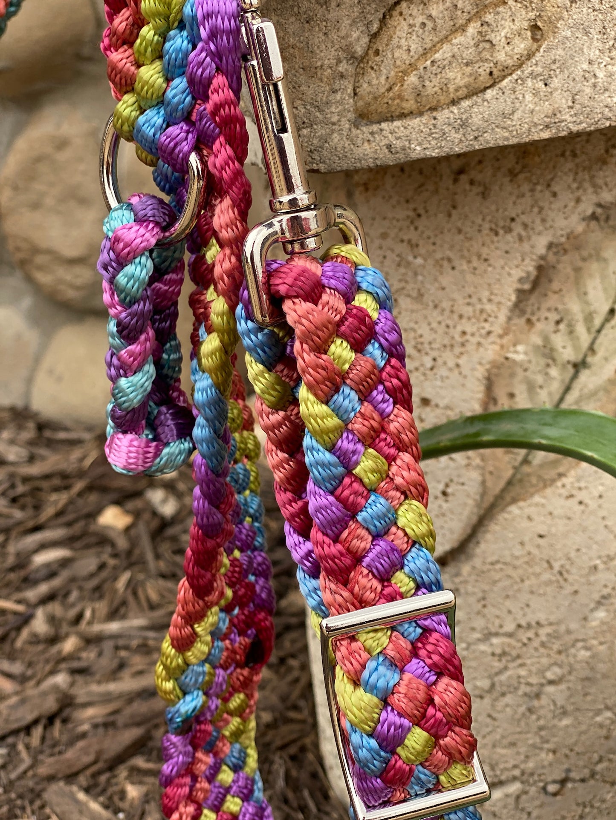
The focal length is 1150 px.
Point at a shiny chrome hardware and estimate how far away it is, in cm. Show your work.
Position in the image: (280, 167)
Endpoints: (258, 0), (280, 320)
Apparent size = √((280 − 258)² + (320 − 0)²) = 321 px
Physical size ≈ 7.6 cm
Depth = focal length × physical size ÷ apparent size = 1150 × 7.6 ÷ 321 = 27.2 cm
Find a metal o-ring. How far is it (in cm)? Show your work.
Position in the image: (115, 188)
Endpoints: (100, 154), (197, 215)
Apparent size = √((197 − 100)² + (215 − 154)²) = 115 px
Physical size ≈ 2.9 cm
Depth = focal length × physical size ÷ apparent size = 1150 × 2.9 ÷ 115 = 29.0 cm
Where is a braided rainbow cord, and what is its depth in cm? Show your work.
Position in the image: (143, 339)
Endpoints: (135, 197), (150, 472)
Apparent size = √((150 − 135)² + (472 − 197)²) = 275 px
Physical size ≈ 7.2 cm
Depth = focal length × physical size ÷ apparent size = 1150 × 7.2 ÷ 275 = 30.1 cm
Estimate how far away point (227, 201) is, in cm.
28.2
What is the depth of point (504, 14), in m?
0.31
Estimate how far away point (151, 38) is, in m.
0.28
